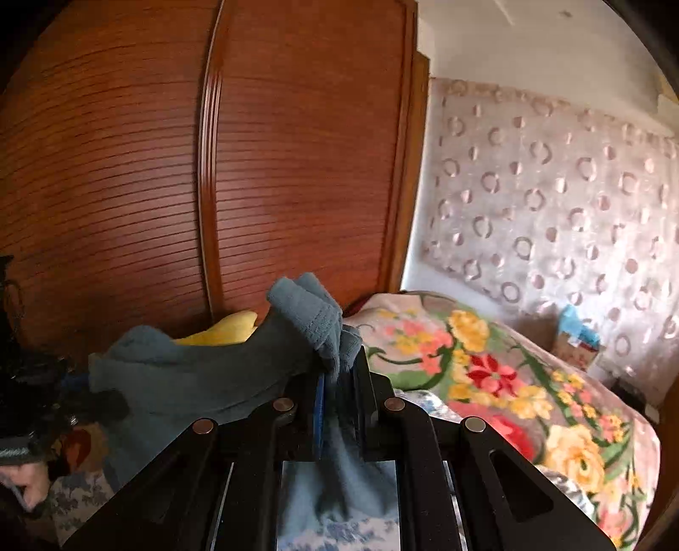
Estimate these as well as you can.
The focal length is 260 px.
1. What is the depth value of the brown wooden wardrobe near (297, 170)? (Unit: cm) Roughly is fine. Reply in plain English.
Seen from the camera, the brown wooden wardrobe near (297, 170) lies at a depth of 71 centimetres.
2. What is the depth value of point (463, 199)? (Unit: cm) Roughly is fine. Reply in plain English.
Seen from the camera, point (463, 199) lies at a depth of 164 centimetres.
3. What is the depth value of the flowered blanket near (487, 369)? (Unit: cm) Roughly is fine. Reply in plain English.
Seen from the camera, the flowered blanket near (487, 369) lies at a depth of 74 centimetres.
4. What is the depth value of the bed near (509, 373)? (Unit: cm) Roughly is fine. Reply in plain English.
Seen from the camera, the bed near (509, 373) lies at a depth of 72 centimetres.
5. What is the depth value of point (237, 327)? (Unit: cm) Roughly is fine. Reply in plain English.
Seen from the camera, point (237, 327) lies at a depth of 48 centimetres.
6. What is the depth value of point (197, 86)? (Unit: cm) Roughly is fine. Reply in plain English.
Seen from the camera, point (197, 86) lies at a depth of 43 centimetres.
